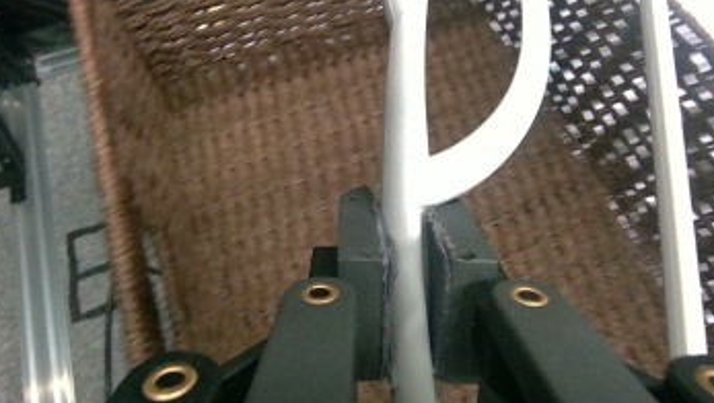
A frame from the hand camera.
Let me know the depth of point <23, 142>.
108.2cm.
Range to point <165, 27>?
28.4cm.
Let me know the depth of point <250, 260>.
27.3cm.
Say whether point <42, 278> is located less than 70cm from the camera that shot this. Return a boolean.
False
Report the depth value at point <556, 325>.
6.4cm.
